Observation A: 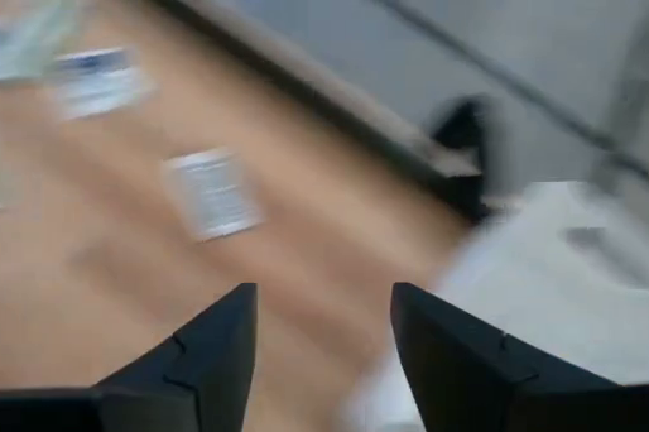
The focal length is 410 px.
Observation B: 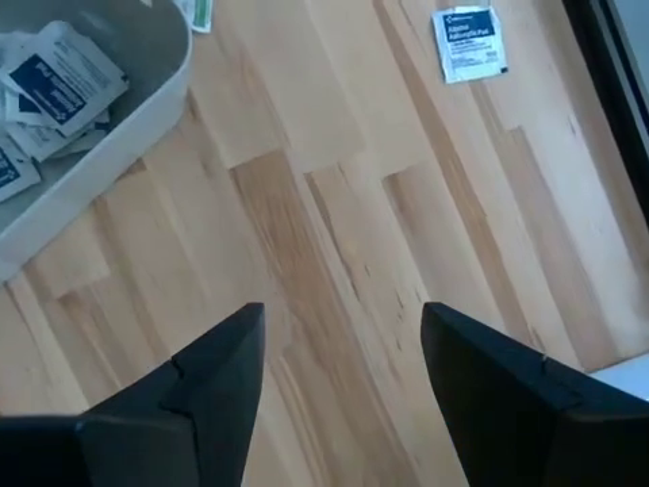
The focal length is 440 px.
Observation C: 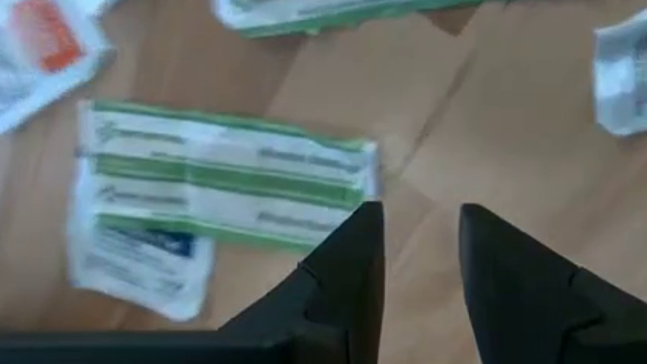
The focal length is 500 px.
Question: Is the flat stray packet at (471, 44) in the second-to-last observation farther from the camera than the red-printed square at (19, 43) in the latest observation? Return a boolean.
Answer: True

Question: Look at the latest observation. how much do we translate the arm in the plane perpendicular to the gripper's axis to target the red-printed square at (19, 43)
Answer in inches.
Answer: Left by 4.6 in, up by 1.3 in

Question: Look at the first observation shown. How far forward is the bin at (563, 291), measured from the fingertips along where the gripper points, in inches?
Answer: 6.3 in

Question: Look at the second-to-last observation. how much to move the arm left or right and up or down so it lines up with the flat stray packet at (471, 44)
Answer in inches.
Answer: Right by 4.0 in, up by 3.1 in

